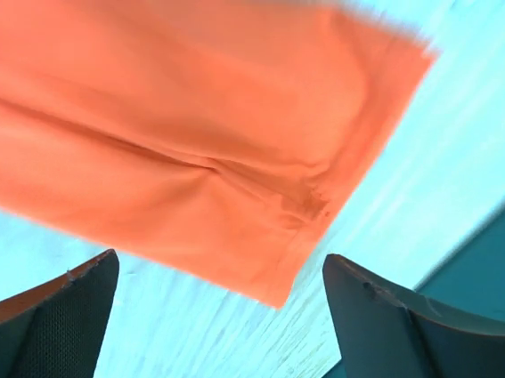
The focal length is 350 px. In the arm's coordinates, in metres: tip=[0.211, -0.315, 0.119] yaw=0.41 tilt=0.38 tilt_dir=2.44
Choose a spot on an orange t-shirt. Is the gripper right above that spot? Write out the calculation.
Orange t-shirt: at (191, 135)
Spot straight below the gripper: (251, 162)
Gap right in the image ≈ -0.042 m
Gap up in the image ≈ 0.017 m
Image right, in the arm's axes = (cos(yaw), sin(yaw)) = (cos(0.41), sin(0.41)) = (0.917, 0.399)
Image up, in the arm's axes = (-sin(yaw), cos(yaw)) = (-0.399, 0.917)
Move = gap right × image right + gap up × image up = -0.042 × (0.917, 0.399) + 0.017 × (-0.399, 0.917) = (-0.045, -0.001) m
Goal = tip + move = (0.211, -0.315) + (-0.045, -0.001) = (0.166, -0.316) m
Distance to move = √((-0.045)² + (-0.001)²) = 0.045 m
Lined up (within 0.02 m)? 0.045 ≥ 0.02, so no
